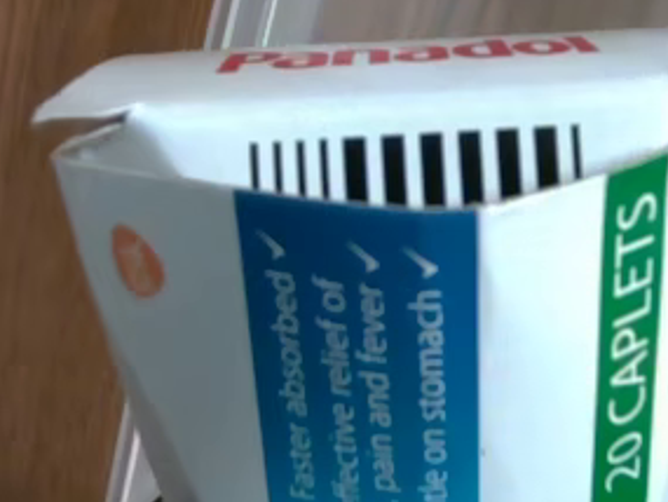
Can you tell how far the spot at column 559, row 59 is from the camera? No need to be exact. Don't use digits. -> six centimetres
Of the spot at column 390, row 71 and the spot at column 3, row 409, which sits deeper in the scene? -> the spot at column 3, row 409
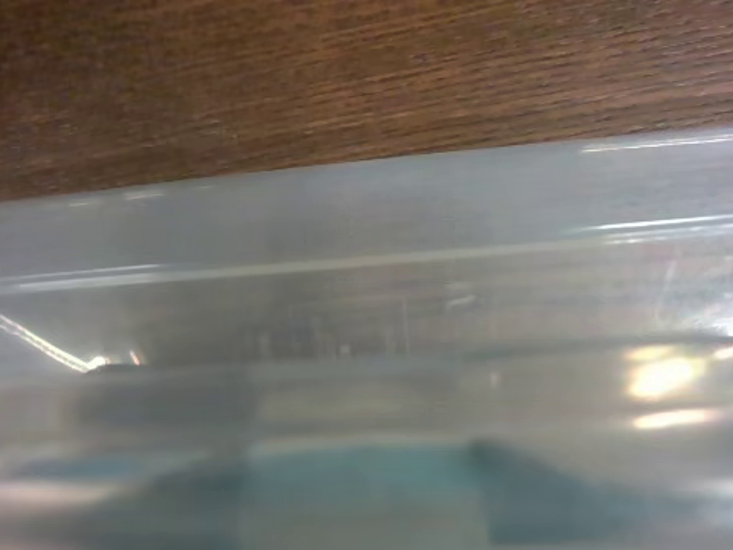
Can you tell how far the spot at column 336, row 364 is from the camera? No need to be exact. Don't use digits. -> fifteen centimetres
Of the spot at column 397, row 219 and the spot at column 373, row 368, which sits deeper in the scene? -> the spot at column 373, row 368
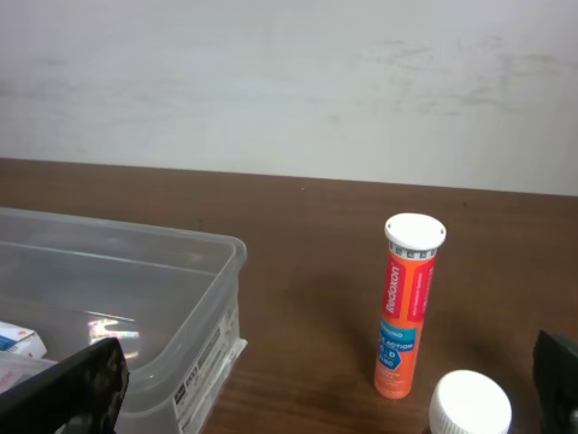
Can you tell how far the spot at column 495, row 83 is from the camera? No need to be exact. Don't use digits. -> fifty centimetres
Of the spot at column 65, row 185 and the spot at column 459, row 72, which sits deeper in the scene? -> the spot at column 65, row 185
